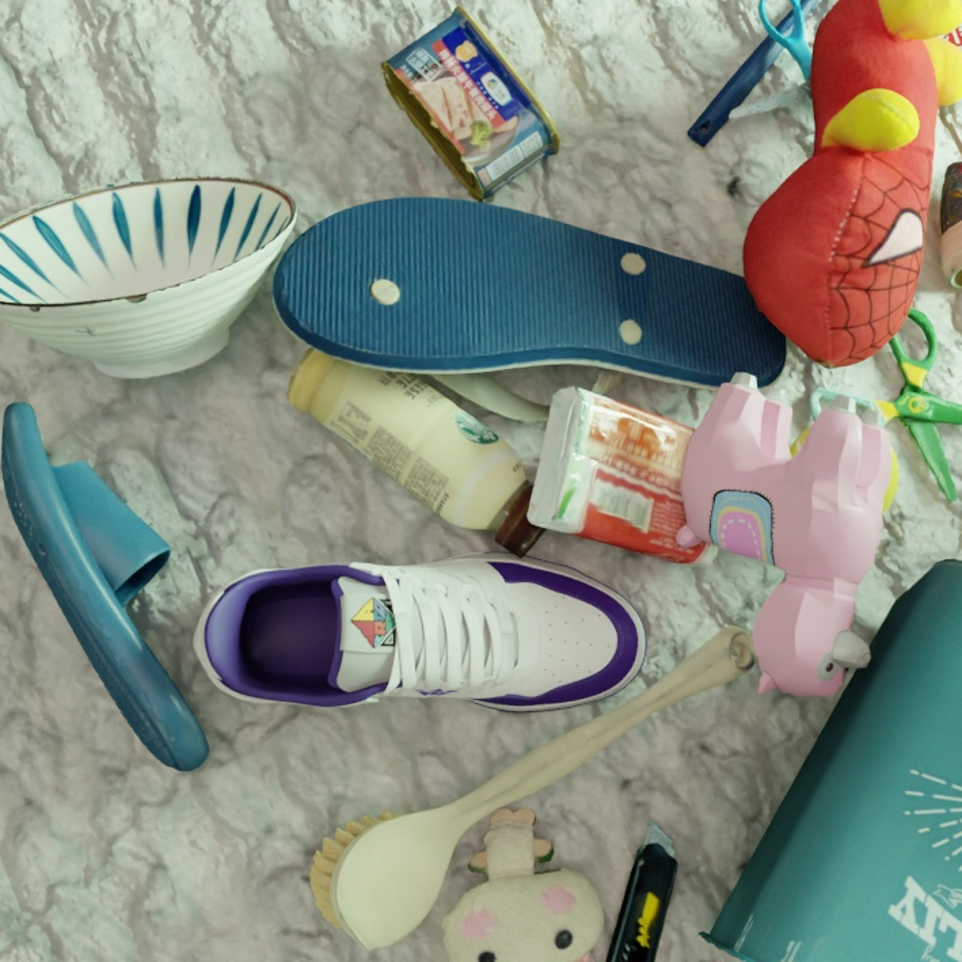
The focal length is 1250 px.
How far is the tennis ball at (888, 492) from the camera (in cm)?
71.3
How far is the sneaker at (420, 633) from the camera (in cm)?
65.9
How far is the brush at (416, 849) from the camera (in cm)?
66.8
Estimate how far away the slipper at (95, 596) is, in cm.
66.4
